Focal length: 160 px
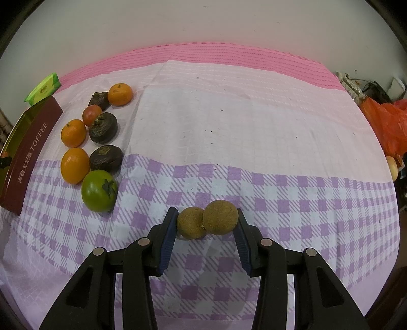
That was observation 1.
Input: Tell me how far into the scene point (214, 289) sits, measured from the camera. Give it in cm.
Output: Approximately 9.6 centimetres
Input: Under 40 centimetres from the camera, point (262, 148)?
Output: Yes
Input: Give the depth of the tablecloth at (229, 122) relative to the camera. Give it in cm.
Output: Approximately 17.5 centimetres
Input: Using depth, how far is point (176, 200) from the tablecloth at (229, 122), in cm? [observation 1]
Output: Approximately 10.7 centimetres
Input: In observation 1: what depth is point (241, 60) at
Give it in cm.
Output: Approximately 27.3 centimetres
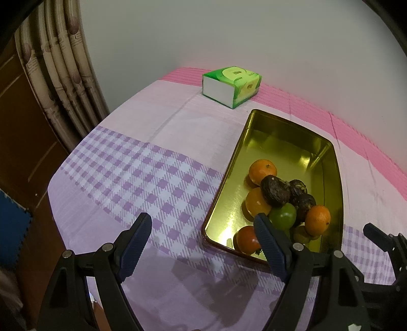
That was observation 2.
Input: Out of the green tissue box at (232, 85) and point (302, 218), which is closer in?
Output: Point (302, 218)
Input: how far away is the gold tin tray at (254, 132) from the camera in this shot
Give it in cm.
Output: Approximately 28.6 centimetres
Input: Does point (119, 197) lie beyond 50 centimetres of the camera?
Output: No
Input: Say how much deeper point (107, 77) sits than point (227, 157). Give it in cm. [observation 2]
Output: Approximately 42.7 centimetres
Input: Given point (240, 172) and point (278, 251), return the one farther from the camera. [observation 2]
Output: Point (240, 172)
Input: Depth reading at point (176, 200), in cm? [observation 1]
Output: Approximately 13.1 centimetres
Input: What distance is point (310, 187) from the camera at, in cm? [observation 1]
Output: Approximately 13.7 centimetres
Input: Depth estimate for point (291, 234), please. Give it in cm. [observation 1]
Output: Approximately 11.6 centimetres
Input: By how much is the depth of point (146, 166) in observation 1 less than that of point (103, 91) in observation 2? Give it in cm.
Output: 66.3 centimetres
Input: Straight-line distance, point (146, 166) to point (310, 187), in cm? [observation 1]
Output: Approximately 16.6 centimetres
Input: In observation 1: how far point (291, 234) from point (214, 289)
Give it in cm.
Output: Approximately 8.1 centimetres
